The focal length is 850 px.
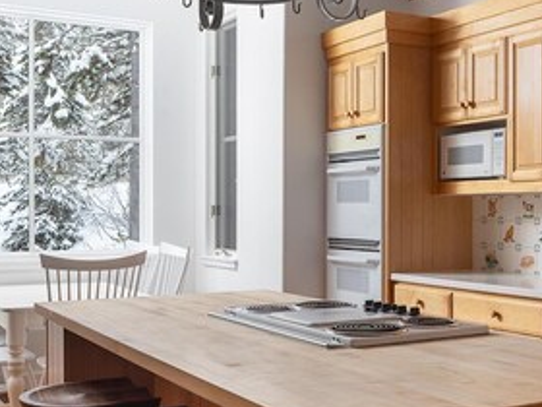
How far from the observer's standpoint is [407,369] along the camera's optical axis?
1.80m

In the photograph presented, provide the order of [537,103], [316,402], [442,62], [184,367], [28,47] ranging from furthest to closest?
[28,47] > [442,62] > [537,103] > [184,367] > [316,402]

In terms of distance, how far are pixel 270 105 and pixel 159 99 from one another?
4.44 ft

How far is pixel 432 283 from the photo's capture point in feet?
13.7

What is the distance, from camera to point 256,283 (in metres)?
5.35

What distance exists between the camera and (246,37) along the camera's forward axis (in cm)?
549

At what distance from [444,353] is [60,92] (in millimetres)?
4599

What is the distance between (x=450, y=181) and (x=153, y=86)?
8.56 feet

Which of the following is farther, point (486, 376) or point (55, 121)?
point (55, 121)

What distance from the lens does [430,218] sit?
4598mm

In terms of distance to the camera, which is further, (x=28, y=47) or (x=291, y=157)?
(x=28, y=47)

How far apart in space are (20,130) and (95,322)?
11.8 ft

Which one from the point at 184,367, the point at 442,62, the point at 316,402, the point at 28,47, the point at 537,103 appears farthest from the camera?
the point at 28,47

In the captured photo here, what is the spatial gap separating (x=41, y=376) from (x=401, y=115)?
2.58 metres

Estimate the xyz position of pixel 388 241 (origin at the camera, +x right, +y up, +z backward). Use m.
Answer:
(0.62, -0.20, -4.47)

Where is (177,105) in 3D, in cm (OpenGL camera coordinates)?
(-68, 72, -630)

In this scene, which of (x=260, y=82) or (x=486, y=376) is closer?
(x=486, y=376)

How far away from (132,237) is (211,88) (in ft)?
4.03

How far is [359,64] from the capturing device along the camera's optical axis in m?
4.74

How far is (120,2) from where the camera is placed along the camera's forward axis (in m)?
6.12

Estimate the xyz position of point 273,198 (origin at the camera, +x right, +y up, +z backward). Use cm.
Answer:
(2, 3, -510)

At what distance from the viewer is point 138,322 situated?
2588 millimetres

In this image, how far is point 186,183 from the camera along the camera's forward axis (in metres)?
6.33
